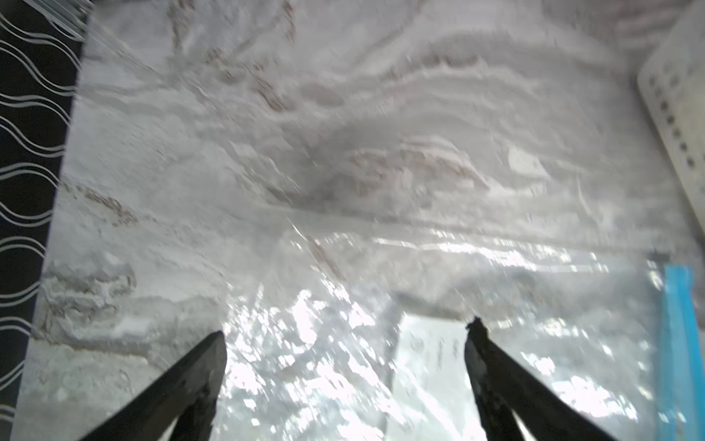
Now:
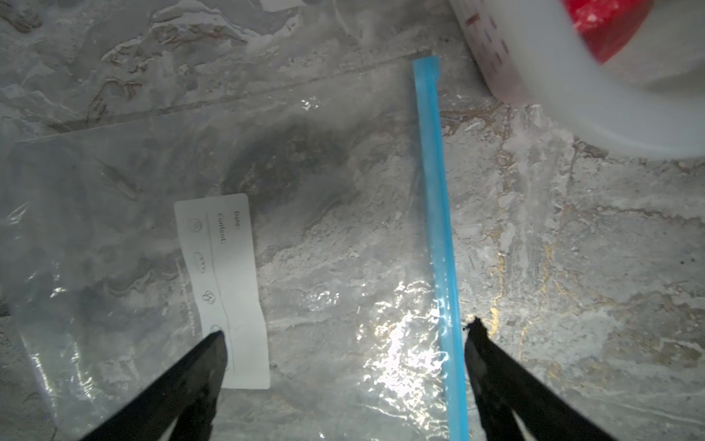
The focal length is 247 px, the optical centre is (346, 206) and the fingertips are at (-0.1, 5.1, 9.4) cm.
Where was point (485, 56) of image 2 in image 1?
out of view
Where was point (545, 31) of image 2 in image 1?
out of view
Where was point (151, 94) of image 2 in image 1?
[383, 199]
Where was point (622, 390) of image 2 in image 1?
out of view
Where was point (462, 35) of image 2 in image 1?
[702, 251]
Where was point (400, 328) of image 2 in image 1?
out of view
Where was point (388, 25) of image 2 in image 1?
[628, 220]
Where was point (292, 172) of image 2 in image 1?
[513, 316]
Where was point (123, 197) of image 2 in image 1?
[325, 280]
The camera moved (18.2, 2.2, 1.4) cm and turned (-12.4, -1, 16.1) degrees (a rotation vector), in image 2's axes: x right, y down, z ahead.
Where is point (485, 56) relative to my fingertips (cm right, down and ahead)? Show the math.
In image 1: out of view, so can't triangulate
Estimated depth ≈ 13.0 cm
Right of the camera ≈ 7.4 cm
Down from the camera ≈ -7.4 cm
Offset = (right, down, depth) - fingertips = (7.4, -7.4, 13.0) - (-0.1, 5.1, 9.4) = (7.5, -12.5, 3.6) cm
Is that point where the fingertips would close? no
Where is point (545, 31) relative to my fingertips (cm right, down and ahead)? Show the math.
In image 1: out of view, so can't triangulate
Estimated depth ≈ 7.5 cm
Right of the camera ≈ 6.1 cm
Down from the camera ≈ -5.0 cm
Offset = (right, down, depth) - fingertips = (6.1, -5.0, 7.5) - (-0.1, 5.1, 9.4) = (6.2, -10.1, -1.9) cm
Is that point where the fingertips would close? no
